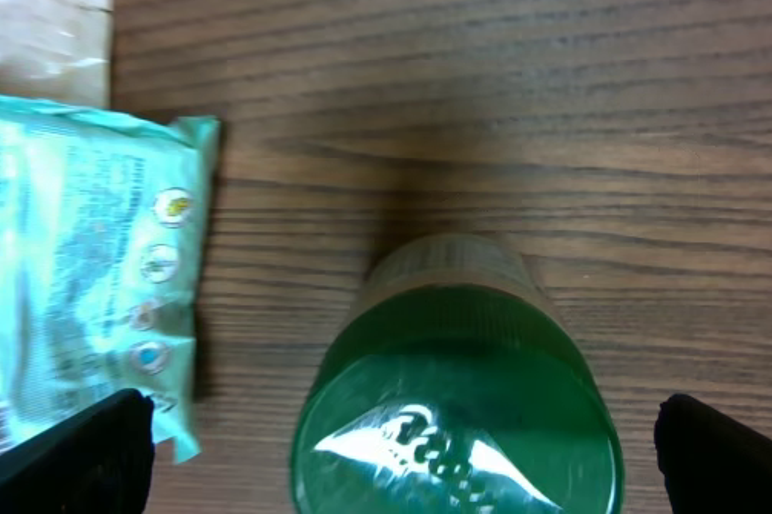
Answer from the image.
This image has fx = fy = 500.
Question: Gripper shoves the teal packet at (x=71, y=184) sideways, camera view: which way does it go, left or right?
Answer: left

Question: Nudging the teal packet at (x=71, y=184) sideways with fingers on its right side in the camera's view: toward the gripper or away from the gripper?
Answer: away from the gripper

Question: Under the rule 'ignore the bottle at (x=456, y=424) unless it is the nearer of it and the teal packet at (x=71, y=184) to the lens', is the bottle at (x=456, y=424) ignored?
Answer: no

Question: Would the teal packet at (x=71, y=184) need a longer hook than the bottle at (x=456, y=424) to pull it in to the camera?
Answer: yes

